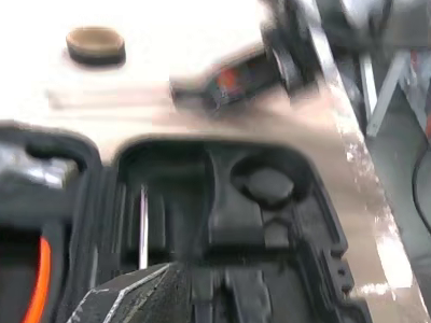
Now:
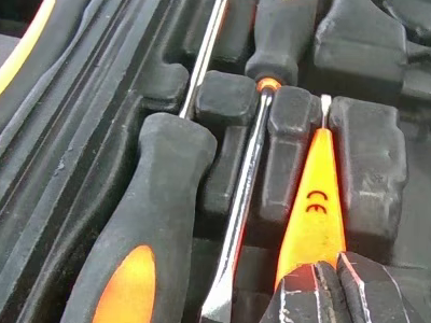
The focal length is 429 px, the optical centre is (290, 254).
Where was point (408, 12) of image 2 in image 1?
[262, 187]
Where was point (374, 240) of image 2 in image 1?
out of view
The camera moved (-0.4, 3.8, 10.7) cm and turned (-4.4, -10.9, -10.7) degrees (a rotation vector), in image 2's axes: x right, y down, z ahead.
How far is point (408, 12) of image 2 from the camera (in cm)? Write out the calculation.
Same point in image 1: (262, 187)
Lens distortion: small
With the camera's turn undone = (262, 187) rotated by (4.4, 10.9, 10.7) degrees = (360, 156)
Shift in y = 156 - 12 = 144 px
Pixels from centre = 156 - 254 = -98 px
Depth = (focal length × move down - pixels from centre × move ahead) / shift = (429 × 3.8 - (-98) × 10.7) / 144 = (1630.2 - (-1048.6)) / 144 = 2678.8 / 144 = 18.6 cm
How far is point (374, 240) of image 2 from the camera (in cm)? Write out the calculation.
Same point in image 1: out of view, so can't triangulate
Depth by eye ≈ 11.8 cm
